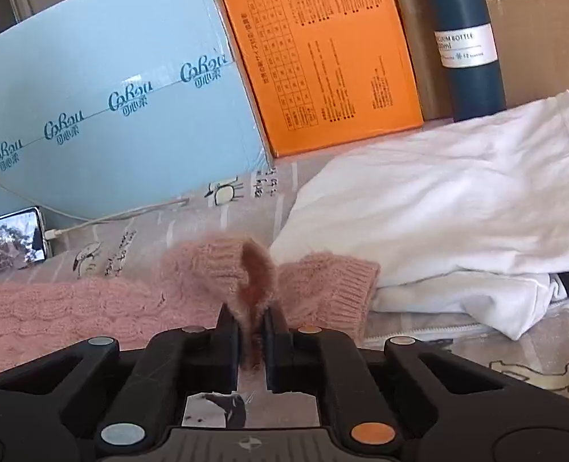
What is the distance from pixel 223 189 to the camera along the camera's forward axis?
456mm

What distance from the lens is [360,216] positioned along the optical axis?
279mm

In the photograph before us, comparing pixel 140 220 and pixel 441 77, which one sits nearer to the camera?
pixel 140 220

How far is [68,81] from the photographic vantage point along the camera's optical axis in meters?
0.401

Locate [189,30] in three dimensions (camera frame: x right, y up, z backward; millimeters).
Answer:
(-98, 213, -409)

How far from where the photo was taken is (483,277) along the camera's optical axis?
0.190m

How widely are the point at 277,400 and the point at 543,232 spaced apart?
0.533ft

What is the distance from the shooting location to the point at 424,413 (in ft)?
0.222

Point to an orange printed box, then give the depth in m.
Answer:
[318,28], 0.449 m

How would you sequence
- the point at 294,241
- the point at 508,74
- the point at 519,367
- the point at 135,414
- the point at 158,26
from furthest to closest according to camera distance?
the point at 508,74
the point at 158,26
the point at 294,241
the point at 519,367
the point at 135,414

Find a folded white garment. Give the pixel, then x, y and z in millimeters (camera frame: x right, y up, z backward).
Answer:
(461, 199), at (118, 20, -266)

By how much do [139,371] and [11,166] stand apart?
0.463 meters

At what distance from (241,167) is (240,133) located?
39 mm

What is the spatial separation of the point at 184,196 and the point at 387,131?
0.251 meters

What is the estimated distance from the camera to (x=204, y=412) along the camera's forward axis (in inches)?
7.50

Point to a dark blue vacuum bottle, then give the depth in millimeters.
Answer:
(461,28), 363 millimeters

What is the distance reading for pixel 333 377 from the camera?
7.7cm

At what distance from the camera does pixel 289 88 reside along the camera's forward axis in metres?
0.490

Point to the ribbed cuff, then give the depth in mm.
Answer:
(342, 286), 213 mm

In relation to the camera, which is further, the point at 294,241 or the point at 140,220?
the point at 140,220

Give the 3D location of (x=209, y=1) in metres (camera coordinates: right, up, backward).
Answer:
(-0.076, 0.243, -0.400)
